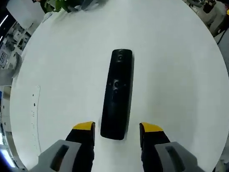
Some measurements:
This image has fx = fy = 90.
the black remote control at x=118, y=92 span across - 1.6 inches
